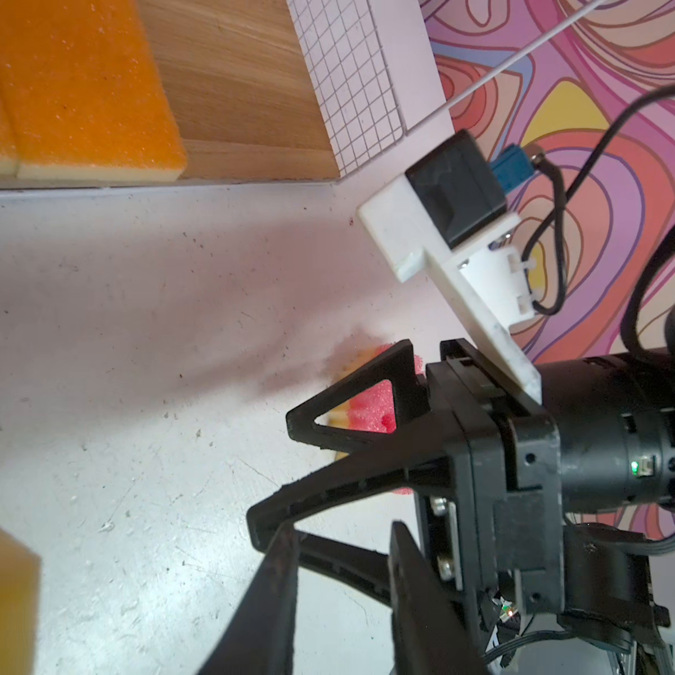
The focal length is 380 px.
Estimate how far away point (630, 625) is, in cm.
29.4
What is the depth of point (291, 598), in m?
0.078
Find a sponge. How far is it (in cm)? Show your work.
Position in the image: (73, 71)
Opposite edges: (7, 108), (155, 64)
Span in pixels = sqrt((155 - 7)^2 + (108 - 64)^2) = 154 px
Physical span ≈ 7.2 cm
Distance = focal length * physical span / span in pixels = 380 * 7.2 / 154 = 17.8 cm
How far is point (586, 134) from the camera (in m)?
0.520
